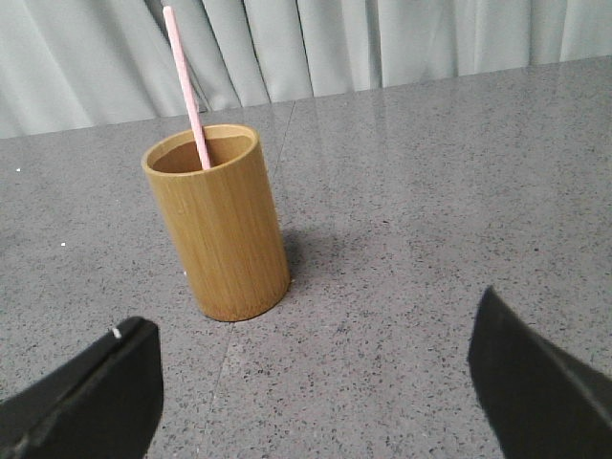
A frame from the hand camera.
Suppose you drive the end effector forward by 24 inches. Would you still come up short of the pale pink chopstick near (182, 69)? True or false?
False
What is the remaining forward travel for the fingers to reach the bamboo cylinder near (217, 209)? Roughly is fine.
19 centimetres
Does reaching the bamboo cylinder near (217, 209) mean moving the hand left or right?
Left
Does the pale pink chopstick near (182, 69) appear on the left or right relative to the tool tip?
Left
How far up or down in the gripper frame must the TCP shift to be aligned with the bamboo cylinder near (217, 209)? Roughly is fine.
3 centimetres down
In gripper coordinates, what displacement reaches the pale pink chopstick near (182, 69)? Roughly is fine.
9 centimetres left, then 5 centimetres up, then 25 centimetres forward
